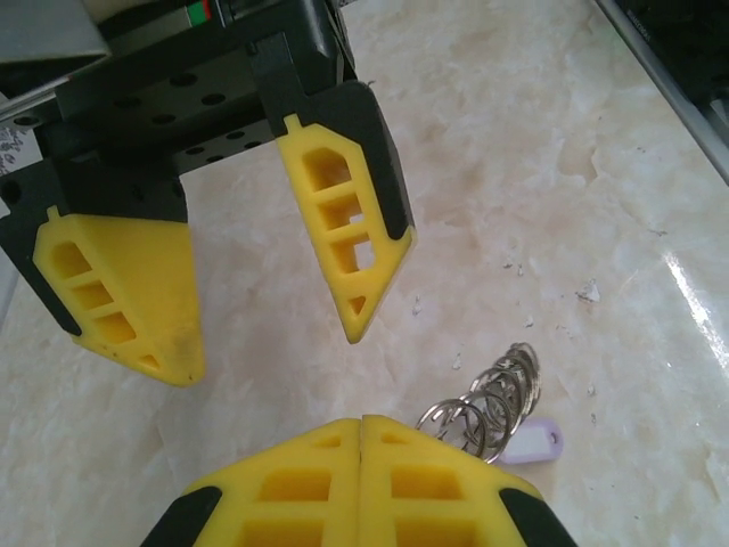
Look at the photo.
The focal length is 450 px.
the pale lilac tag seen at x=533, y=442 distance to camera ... 0.261 m
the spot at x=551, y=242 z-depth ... 0.315 m
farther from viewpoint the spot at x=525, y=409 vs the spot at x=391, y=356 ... the spot at x=391, y=356
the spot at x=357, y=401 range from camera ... 0.315 m
